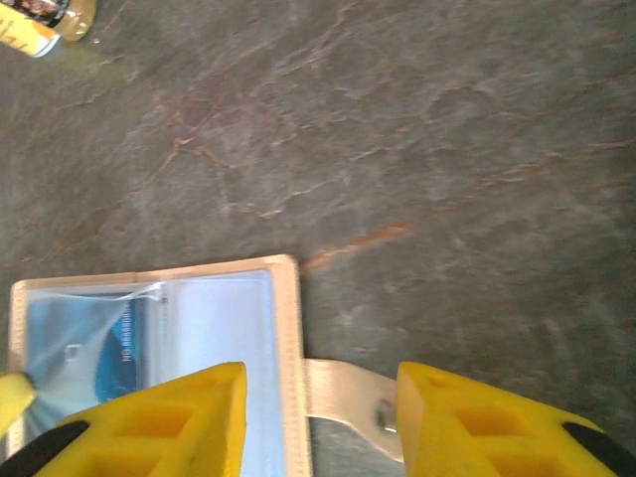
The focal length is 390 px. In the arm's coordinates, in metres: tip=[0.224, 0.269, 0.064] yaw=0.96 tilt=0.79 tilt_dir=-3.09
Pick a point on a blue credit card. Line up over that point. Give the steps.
Blue credit card: pixel (94, 347)
Spot straight below the gripper: (398, 352)
Gap right in the picture ≈ -0.138 m
Gap up in the picture ≈ -0.005 m
Picture right, in the arm's axes = (cos(yaw), sin(yaw)) = (cos(0.96), sin(0.96)) = (0.574, 0.819)
Picture up, in the arm's axes = (-sin(yaw), cos(yaw)) = (-0.819, 0.574)
Move = gap right × picture right + gap up × picture up = -0.138 × (0.574, 0.819) + (-0.005) × (-0.819, 0.574) = (-0.075, -0.116) m
Target = tip + move = (0.224, 0.269) + (-0.075, -0.116) = (0.149, 0.153) m
Distance to move = √((-0.075)² + (-0.116)²) = 0.138 m
Lined up before the move (within 0.02 m)? 0.138 ≥ 0.02, so no
